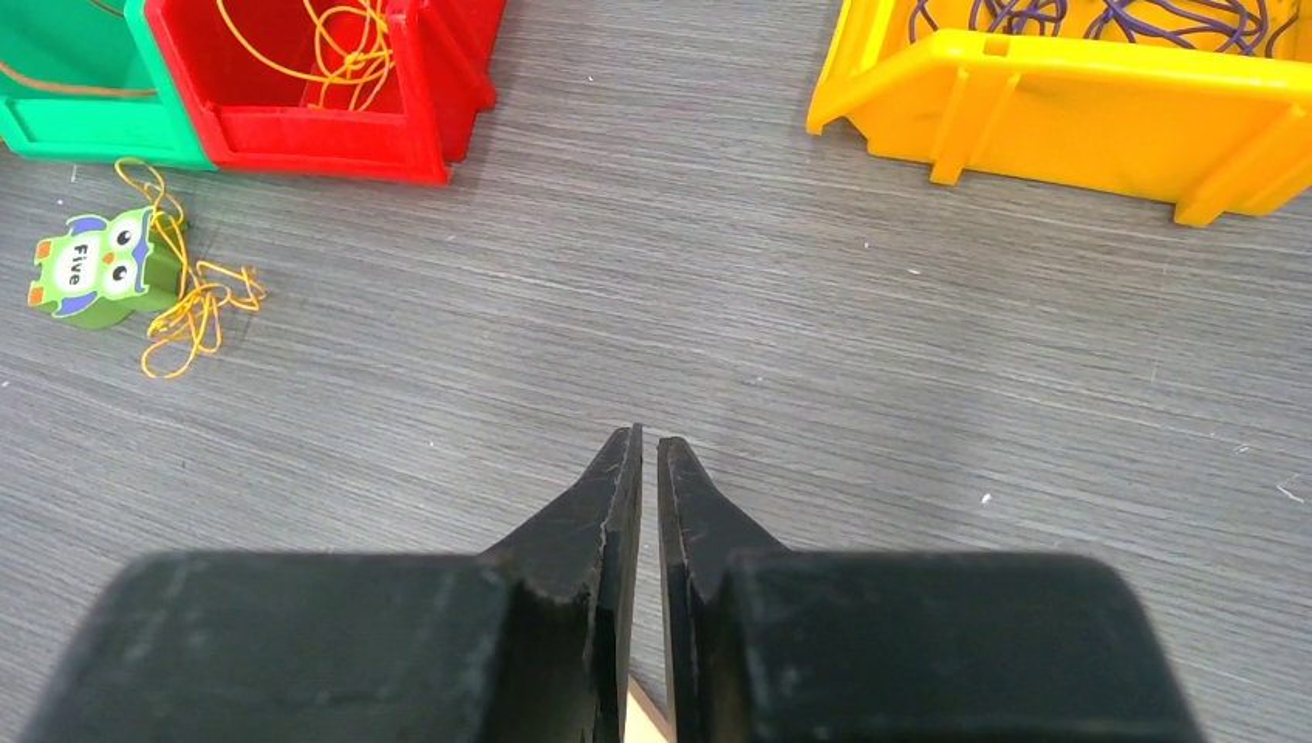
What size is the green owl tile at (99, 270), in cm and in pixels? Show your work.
True size ~ 6.9 cm
Edges: (38, 279), (179, 260)
Apparent size = sqrt((179 - 38)**2 + (279 - 260)**2) = 142 px
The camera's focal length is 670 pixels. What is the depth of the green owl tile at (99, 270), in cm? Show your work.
Distance from the camera = focal length * true size / apparent size = 670 * 6.9 / 142 = 32.6 cm
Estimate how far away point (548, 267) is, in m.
0.296
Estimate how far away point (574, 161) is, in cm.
30.8
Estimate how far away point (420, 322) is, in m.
0.301
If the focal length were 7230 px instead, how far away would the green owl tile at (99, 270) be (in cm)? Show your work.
Distance from the camera = focal length * true size / apparent size = 7230 * 6.9 / 142 = 351.3 cm
